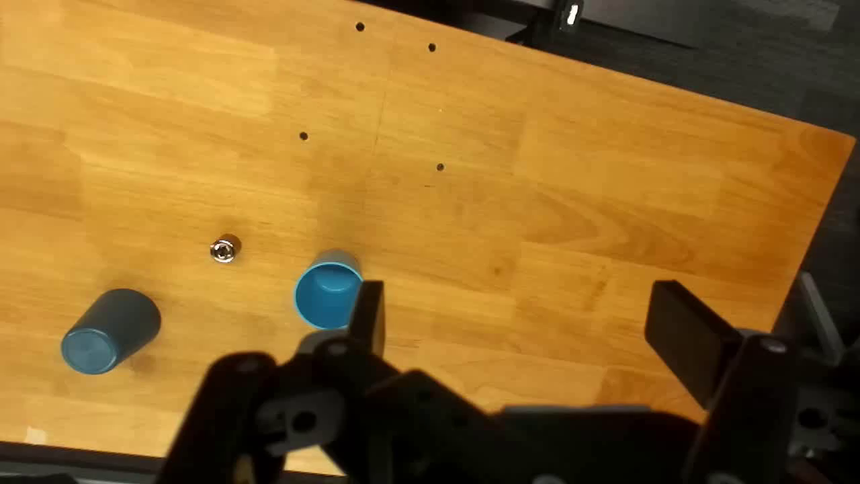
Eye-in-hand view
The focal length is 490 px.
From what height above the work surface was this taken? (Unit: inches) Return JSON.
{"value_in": 23.0}
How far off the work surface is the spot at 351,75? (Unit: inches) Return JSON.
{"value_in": 0.0}
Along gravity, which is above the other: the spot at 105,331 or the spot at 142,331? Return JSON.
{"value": "spot at 105,331"}
